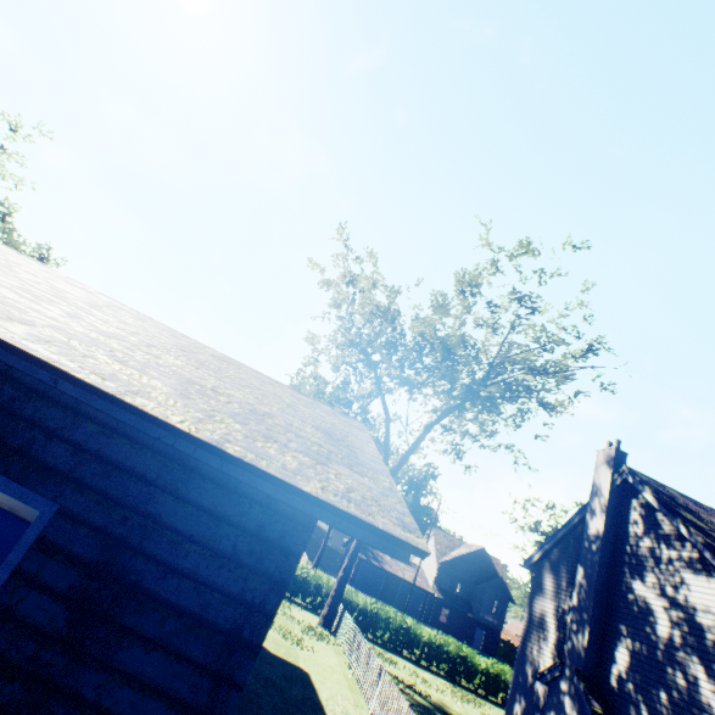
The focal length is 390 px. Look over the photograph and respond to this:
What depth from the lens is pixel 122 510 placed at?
135 inches

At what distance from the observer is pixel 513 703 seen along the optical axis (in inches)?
644

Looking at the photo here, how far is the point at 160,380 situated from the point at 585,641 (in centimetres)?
1711

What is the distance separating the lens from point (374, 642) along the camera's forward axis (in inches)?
939

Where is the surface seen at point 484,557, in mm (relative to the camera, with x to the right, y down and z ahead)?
(16969, 26819, 53210)

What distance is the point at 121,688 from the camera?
302 cm

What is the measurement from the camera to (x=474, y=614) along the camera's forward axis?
161 ft

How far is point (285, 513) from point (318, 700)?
40.5ft

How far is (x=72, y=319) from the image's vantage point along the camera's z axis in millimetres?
4261

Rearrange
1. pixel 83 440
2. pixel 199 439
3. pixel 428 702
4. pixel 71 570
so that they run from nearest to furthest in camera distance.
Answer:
pixel 199 439
pixel 71 570
pixel 83 440
pixel 428 702

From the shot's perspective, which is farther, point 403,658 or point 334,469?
point 403,658

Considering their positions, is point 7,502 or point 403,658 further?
point 403,658

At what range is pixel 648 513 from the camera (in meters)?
14.5

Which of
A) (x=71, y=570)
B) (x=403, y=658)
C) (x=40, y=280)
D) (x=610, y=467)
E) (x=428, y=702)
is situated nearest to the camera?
(x=71, y=570)

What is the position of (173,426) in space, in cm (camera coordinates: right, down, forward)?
(-119, 45, 251)

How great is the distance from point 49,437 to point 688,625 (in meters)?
16.4

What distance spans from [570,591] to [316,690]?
1062cm

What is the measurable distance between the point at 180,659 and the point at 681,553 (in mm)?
15637

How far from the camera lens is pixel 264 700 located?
10457 millimetres

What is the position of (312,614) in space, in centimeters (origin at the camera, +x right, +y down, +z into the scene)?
(-264, 1503, 2309)

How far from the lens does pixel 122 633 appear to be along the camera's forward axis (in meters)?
3.14

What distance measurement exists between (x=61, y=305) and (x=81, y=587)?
3.39 metres

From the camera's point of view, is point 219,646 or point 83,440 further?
point 83,440
